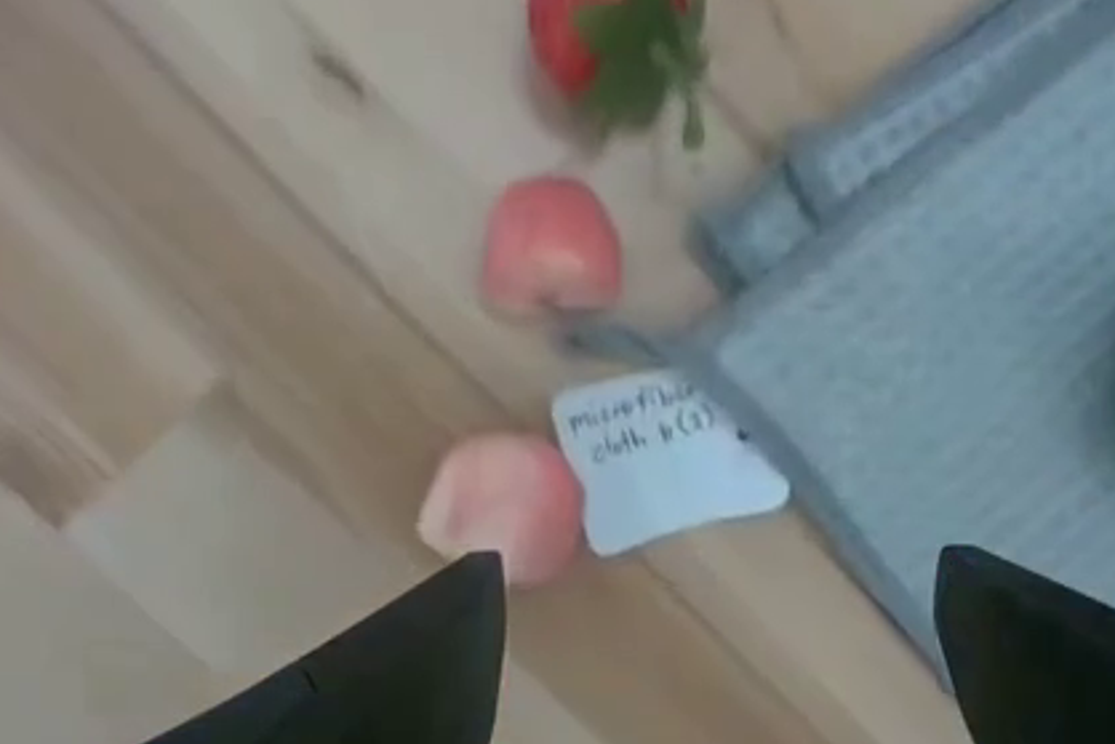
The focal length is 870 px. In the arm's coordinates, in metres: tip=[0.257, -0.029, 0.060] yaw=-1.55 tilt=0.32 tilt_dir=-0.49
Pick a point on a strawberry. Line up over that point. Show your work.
Strawberry: pixel (617, 1)
Going straight down, the gripper lands at: (631, 485)
Offset right in the image ≈ -0.005 m
Offset up in the image ≈ 0.094 m
Image right, in the arm's axes = (cos(yaw), sin(yaw)) = (cos(-1.55), sin(-1.55)) = (0.021, -1.000)
Image up, in the arm's axes = (-sin(yaw), cos(yaw)) = (1.000, 0.021)
Move = offset right * image right + offset up * image up = -0.005 * (0.021, -1.000) + 0.094 * (1.000, 0.021) = (0.094, 0.007) m
New position = tip + move = (0.257, -0.029) + (0.094, 0.007) = (0.351, -0.022) m
Distance to move = sqrt(0.094^2 + 0.007^2) = 0.094 m
Lined up already (within 0.02 m)? 0.094 >= 0.02, so no
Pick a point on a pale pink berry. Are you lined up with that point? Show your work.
Pale pink berry: pixel (505, 502)
Going straight down, the gripper lands at: (631, 485)
Offset right in the image ≈ -0.027 m
Offset up in the image ≈ -0.002 m
Image right, in the arm's axes = (cos(yaw), sin(yaw)) = (cos(-1.55), sin(-1.55)) = (0.021, -1.000)
Image up, in the arm's axes = (-sin(yaw), cos(yaw)) = (1.000, 0.021)
Move = offset right * image right + offset up * image up = -0.027 * (0.021, -1.000) + (-0.002) * (1.000, 0.021) = (-0.003, 0.027) m
New position = tip + move = (0.257, -0.029) + (-0.003, 0.027) = (0.254, -0.002) m
Distance to move = sqrt((-0.003)^2 + 0.027^2) = 0.027 m
Lined up (within 0.02 m)? 0.027 >= 0.02, so no
